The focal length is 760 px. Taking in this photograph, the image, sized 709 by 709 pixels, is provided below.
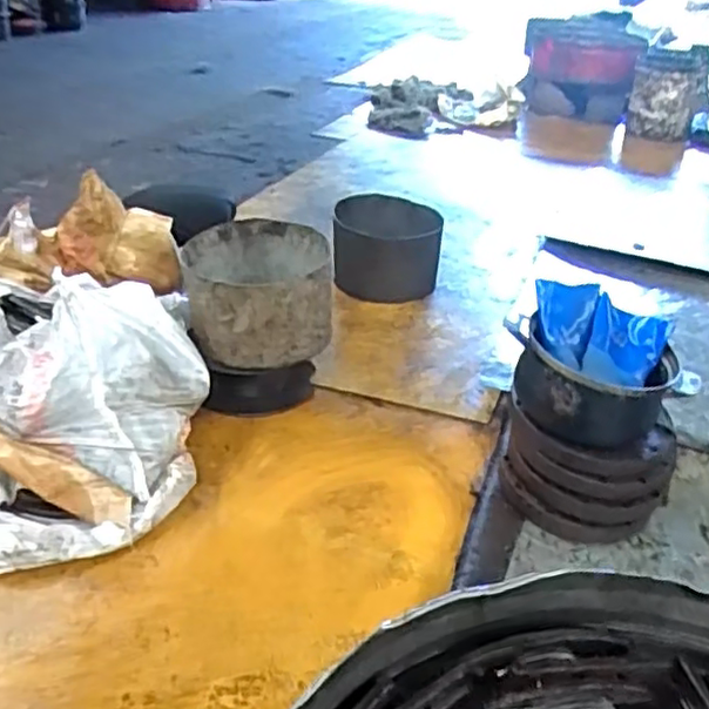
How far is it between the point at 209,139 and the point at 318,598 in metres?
1.928

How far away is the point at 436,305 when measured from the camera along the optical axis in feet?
6.087

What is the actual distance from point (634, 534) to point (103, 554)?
79.9cm

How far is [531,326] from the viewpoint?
1.166 metres

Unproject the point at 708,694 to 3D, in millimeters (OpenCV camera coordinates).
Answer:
(262, 251, 557)

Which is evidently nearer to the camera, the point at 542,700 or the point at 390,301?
the point at 542,700

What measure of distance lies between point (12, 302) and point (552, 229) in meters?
1.589

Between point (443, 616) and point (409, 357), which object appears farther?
point (409, 357)

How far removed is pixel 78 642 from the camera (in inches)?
40.52

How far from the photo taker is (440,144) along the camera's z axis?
9.391ft

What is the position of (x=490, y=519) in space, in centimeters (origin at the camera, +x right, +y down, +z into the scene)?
(21.5, 26.1, 120.1)

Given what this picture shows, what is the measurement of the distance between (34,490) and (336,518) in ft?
1.515

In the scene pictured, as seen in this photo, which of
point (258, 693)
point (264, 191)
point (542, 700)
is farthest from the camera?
point (264, 191)

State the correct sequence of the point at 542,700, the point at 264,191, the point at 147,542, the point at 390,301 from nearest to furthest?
the point at 542,700
the point at 147,542
the point at 390,301
the point at 264,191

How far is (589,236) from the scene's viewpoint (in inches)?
87.79

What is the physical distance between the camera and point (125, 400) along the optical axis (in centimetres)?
122.9

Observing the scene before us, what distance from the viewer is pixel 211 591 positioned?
1089 millimetres

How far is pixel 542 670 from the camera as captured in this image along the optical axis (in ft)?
1.894

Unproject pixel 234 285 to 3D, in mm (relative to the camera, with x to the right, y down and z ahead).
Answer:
(-205, -118, 1303)

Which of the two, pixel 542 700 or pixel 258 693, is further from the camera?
pixel 258 693

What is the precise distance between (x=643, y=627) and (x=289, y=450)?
0.836 meters

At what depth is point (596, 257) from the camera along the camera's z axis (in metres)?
2.049

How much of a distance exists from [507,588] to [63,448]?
0.803m
